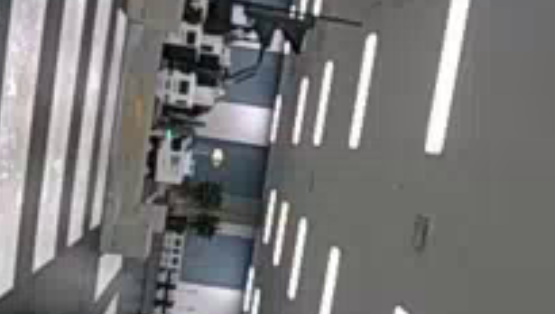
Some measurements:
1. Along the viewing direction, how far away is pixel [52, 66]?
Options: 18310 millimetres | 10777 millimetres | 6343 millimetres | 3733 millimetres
3733 millimetres
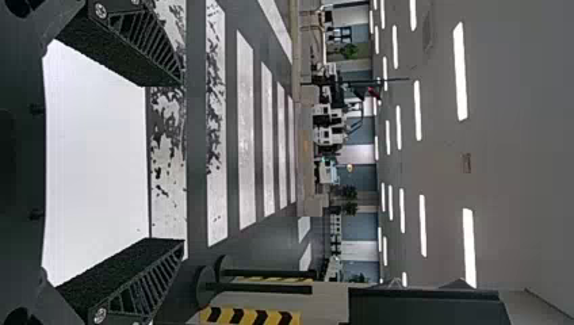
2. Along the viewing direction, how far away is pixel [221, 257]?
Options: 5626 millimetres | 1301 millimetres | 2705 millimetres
2705 millimetres
